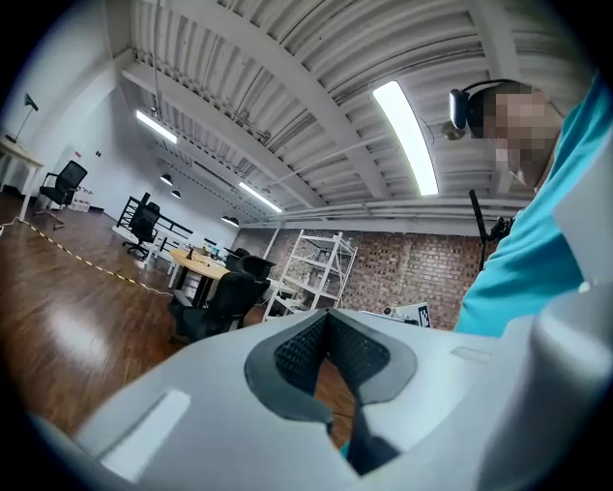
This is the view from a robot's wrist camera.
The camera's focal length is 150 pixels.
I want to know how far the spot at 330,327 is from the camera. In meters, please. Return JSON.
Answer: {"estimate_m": 0.098}
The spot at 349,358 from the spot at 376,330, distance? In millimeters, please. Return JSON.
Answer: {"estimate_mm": 27}
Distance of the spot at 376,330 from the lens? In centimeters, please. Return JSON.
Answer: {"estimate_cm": 7.1}
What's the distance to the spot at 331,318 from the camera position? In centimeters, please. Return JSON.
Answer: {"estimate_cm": 9.7}
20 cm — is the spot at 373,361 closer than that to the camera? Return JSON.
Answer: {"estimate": true}
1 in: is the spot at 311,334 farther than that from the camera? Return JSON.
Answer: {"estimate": true}
